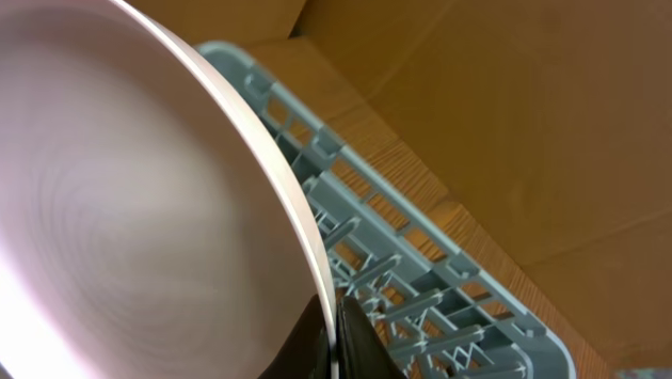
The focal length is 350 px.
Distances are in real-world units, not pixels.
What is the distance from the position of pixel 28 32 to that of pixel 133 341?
4.57 inches

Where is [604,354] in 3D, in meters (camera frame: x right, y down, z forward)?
(0.403, 0.248, 0.519)

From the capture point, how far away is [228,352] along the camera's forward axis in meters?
0.13

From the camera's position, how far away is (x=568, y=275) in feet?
1.64

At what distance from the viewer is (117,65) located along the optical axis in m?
0.10

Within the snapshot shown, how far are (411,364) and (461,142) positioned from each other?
313 mm

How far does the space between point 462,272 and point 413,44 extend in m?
0.32

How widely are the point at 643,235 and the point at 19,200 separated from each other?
1.895 feet

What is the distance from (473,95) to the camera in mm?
469

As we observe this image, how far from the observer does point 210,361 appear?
0.13 meters

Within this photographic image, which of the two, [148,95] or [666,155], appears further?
[666,155]

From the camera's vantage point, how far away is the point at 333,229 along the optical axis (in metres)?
0.38

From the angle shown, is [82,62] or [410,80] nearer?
[82,62]

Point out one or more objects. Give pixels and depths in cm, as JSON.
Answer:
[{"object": "plate", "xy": [134, 210], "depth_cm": 12.0}]

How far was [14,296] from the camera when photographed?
5.28 inches

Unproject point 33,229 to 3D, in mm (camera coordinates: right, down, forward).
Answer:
(-116, 15, 131)

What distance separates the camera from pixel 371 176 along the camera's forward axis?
33.9cm

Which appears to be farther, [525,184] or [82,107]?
[525,184]
